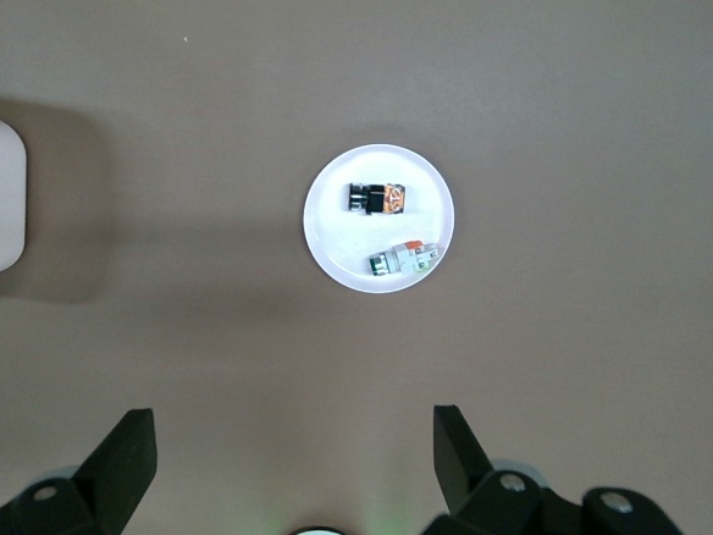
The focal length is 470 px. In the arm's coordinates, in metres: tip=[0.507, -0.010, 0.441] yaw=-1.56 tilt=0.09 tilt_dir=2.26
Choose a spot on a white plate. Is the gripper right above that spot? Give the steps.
White plate: pixel (342, 236)
Spot straight below the gripper: (336, 231)
Gap right in the picture ≈ 0.007 m
Gap up in the picture ≈ -0.006 m
Picture right, in the arm's axes = (cos(yaw), sin(yaw)) = (cos(-1.56), sin(-1.56)) = (0.011, -1.000)
Picture up, in the arm's axes = (-sin(yaw), cos(yaw)) = (1.000, 0.011)
Move = gap right * picture right + gap up * picture up = 0.007 * (0.011, -1.000) + (-0.006) * (1.000, 0.011) = (-0.006, -0.007) m
New position = tip + move = (0.507, -0.010) + (-0.006, -0.007) = (0.501, -0.017) m
Length of the move = sqrt((-0.006)^2 + (-0.007)^2) = 0.009 m
Lined up (within 0.02 m)? 0.009 < 0.02, so yes
